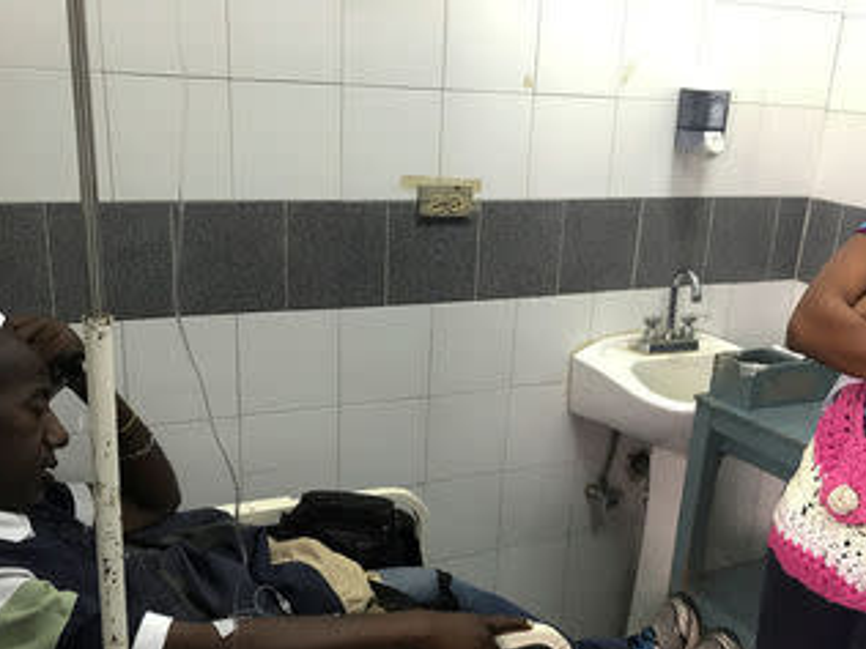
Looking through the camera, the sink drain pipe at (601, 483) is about 283cm away.
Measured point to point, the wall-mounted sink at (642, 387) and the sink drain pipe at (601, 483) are 35cm apart.
